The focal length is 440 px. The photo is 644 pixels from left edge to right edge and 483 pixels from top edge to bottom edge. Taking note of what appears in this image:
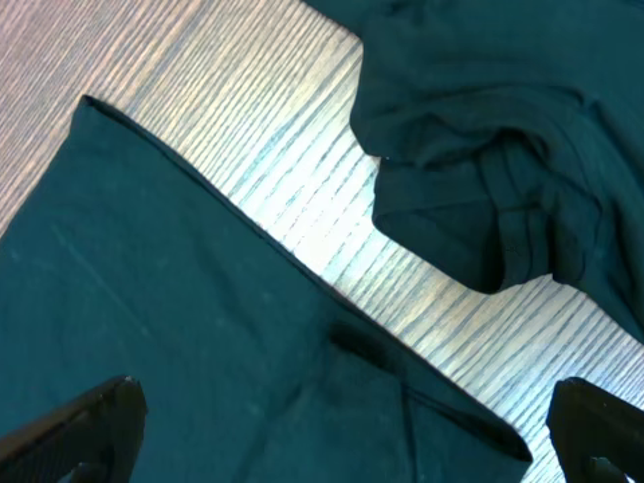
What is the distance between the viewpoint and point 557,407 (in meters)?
0.090

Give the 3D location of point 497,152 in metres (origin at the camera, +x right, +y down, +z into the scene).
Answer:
(0.087, -0.044, 0.212)

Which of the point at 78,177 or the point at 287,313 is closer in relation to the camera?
the point at 287,313

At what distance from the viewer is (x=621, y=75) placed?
0.208m

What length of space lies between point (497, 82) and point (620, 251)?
0.346 feet

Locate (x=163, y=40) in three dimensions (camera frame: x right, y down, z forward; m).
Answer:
(-0.095, -0.120, 0.264)

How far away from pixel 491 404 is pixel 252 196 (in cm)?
17.8

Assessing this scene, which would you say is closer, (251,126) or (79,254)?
(251,126)

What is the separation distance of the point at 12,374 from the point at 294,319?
0.618ft

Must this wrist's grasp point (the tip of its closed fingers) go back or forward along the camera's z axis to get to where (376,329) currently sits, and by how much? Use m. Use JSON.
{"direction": "forward", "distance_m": 0.150}

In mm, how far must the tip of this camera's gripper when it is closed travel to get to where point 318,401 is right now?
166

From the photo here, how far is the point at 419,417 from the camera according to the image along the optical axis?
24.0cm

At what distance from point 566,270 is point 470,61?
0.118 meters

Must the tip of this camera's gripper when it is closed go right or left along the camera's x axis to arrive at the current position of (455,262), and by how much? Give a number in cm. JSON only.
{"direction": "right", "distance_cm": 6.7}

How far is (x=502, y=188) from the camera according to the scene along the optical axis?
218 millimetres

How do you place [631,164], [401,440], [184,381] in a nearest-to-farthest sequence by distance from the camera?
[631,164] → [401,440] → [184,381]

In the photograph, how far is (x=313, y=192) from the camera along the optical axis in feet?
0.819

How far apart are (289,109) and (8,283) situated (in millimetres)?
210

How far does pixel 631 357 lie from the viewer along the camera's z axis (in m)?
0.220

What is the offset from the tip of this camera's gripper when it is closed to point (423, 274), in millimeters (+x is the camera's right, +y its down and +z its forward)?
(51, -16, 144)

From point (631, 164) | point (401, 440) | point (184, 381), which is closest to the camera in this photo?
point (631, 164)

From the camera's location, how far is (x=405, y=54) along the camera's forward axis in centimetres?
22.0

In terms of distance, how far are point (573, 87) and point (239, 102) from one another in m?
0.178

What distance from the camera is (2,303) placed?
287 millimetres

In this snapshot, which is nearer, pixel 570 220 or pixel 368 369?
pixel 570 220

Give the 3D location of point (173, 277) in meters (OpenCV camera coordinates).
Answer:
(-0.088, 0.021, 0.266)

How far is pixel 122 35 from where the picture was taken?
0.882 ft
